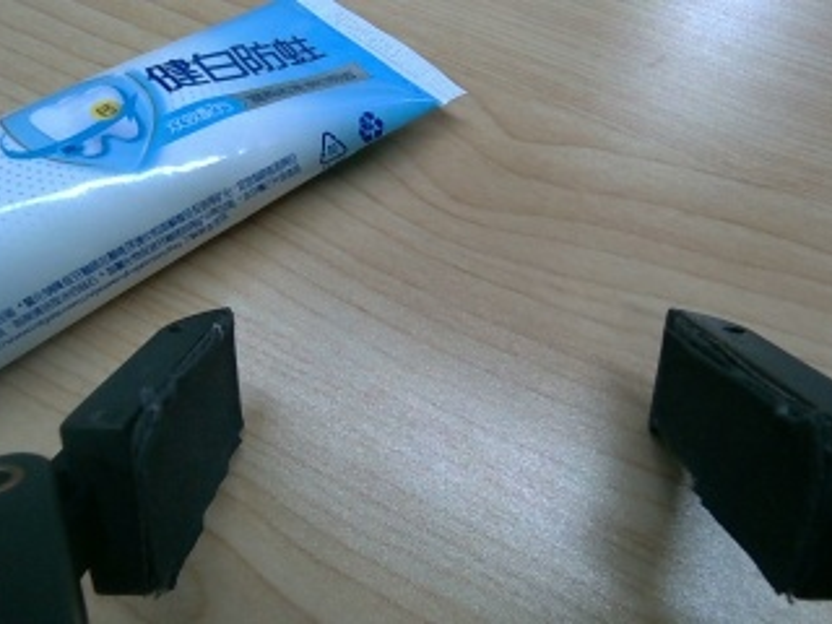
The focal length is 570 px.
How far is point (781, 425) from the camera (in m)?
0.063
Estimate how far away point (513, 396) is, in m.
0.108
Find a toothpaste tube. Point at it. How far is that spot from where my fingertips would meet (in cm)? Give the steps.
Where the fingertips would meet: at (441, 344), depth ~ 11.2 cm
Toothpaste tube: at (16, 222), depth ~ 9.5 cm
Ahead = object depth - fingertip depth = 9.5 - 11.2 = -1.7 cm
Right of the fingertips ~ -7.3 cm
Down from the fingertips ~ -2.2 cm
Distance = sqrt(ahead**2 + right**2 + down**2) = sqrt((-1.7)**2 + (-7.3)**2 + (-2.2)**2) = 7.8 cm
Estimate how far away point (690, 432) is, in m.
0.080
